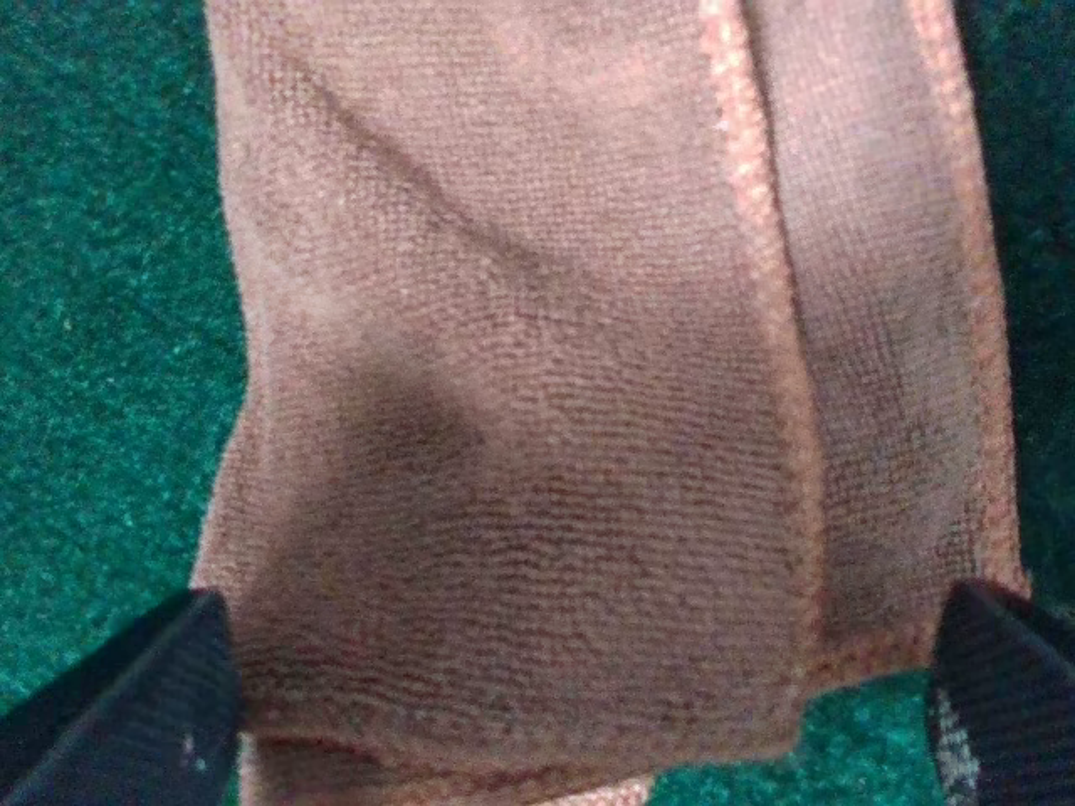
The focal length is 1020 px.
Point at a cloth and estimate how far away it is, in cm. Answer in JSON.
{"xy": [617, 460], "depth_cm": 11.8}
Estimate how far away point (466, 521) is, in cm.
11.8
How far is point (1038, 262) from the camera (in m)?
0.145
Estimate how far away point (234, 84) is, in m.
0.131
